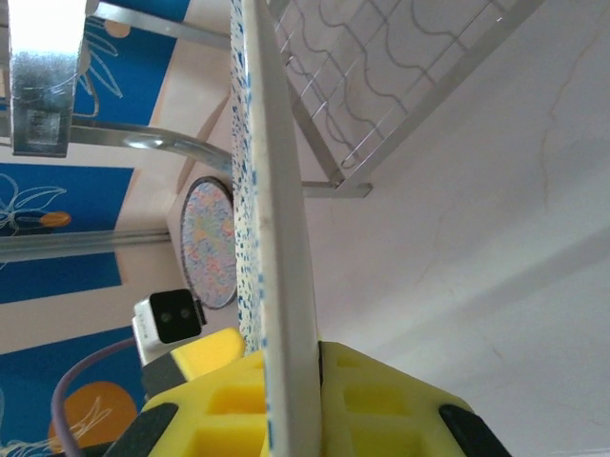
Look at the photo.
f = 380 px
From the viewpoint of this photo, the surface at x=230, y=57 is 26 inches away.
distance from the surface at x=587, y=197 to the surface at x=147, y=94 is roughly 26 inches
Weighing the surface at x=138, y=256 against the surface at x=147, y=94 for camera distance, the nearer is the surface at x=147, y=94.
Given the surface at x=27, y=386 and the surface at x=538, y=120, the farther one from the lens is the surface at x=27, y=386.
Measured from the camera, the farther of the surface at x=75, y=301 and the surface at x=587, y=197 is the surface at x=75, y=301.
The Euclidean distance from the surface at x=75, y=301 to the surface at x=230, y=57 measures 26 inches.
